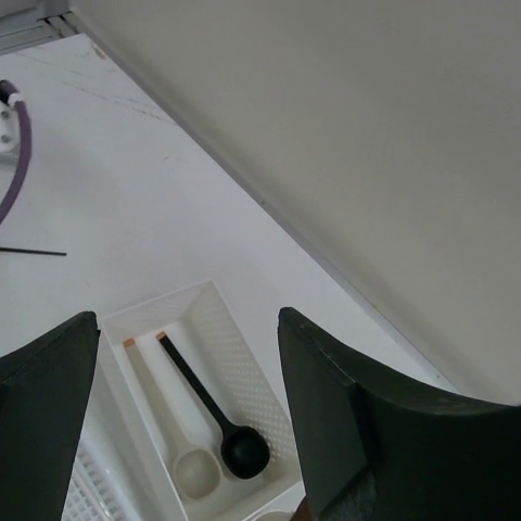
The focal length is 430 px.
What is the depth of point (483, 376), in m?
0.534
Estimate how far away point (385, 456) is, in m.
0.062
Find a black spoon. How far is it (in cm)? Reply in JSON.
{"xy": [245, 453], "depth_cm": 42.1}
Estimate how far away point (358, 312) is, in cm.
57.9
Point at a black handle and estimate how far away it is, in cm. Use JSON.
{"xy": [177, 358], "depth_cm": 46.8}
